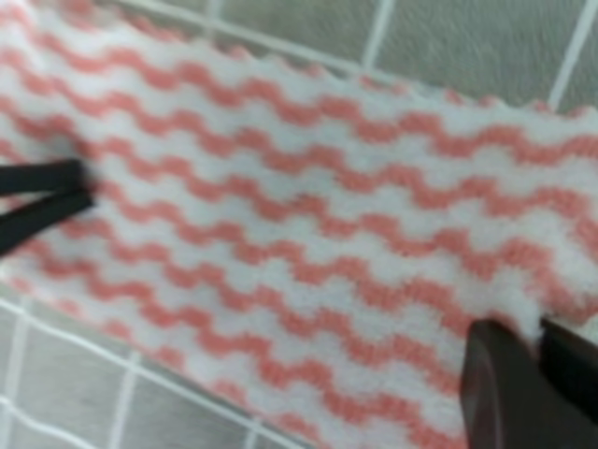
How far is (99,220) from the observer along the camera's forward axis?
0.583 ft

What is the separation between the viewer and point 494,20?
14.8 centimetres

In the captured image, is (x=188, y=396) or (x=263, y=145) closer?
(x=263, y=145)

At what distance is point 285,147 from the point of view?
0.159 metres

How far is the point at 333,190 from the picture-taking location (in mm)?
155

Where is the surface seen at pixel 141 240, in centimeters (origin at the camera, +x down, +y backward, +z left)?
(0.0, -17.4, 4.5)

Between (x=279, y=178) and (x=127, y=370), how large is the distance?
0.314 ft

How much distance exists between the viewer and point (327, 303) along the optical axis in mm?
152

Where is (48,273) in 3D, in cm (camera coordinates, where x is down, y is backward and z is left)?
(1.1, -18.4, 7.7)

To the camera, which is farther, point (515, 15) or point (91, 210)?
point (91, 210)

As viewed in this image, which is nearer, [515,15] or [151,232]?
[515,15]

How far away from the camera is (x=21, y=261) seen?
0.187m

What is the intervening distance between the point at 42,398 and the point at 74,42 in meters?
0.131

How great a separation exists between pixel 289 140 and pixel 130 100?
0.168 ft

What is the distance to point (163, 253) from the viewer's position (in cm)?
17.1

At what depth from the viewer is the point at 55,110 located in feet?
0.605

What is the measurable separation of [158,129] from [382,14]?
7.1 centimetres

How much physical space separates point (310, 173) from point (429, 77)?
0.041 meters

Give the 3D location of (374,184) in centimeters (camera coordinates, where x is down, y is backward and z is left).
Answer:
(-1.5, -15.2, -2.3)

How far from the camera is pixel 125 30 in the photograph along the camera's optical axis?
0.175 meters

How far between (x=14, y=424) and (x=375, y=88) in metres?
0.187
